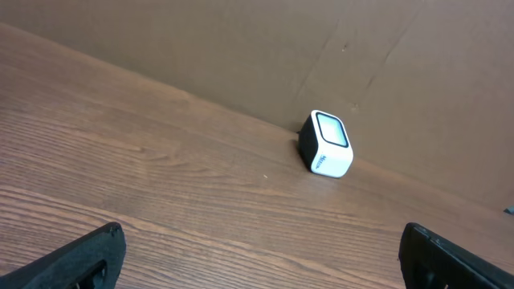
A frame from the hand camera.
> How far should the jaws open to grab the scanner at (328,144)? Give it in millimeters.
119
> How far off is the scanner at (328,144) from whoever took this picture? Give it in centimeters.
51.5
